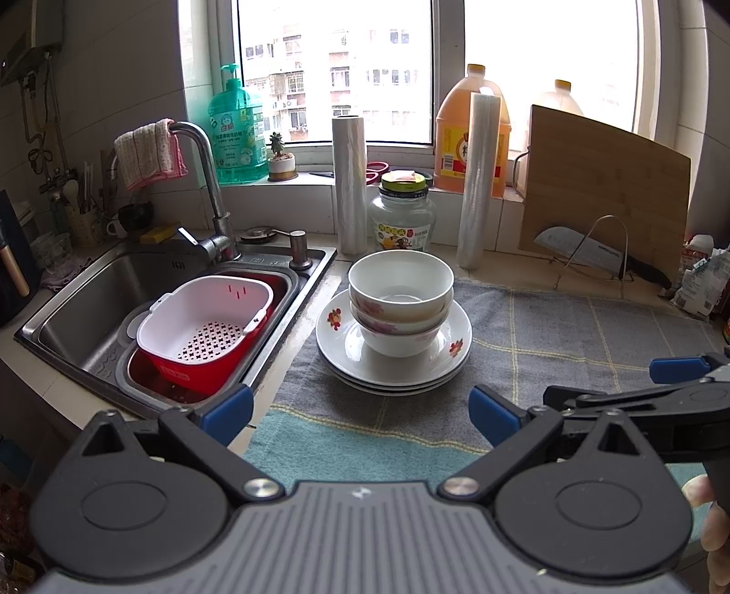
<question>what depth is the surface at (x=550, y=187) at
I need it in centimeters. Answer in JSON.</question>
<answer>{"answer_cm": 47.8}</answer>
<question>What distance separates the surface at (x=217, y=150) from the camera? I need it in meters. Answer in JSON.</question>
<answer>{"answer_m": 0.675}</answer>
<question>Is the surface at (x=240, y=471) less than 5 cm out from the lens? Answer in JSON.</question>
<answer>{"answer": false}</answer>
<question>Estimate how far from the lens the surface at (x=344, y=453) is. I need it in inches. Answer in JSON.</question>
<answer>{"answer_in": 12.4}</answer>
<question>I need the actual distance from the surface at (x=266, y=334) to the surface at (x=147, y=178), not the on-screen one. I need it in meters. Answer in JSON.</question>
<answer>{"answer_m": 0.353}</answer>
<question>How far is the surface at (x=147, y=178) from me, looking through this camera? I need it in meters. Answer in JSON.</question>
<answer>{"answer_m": 0.472}</answer>
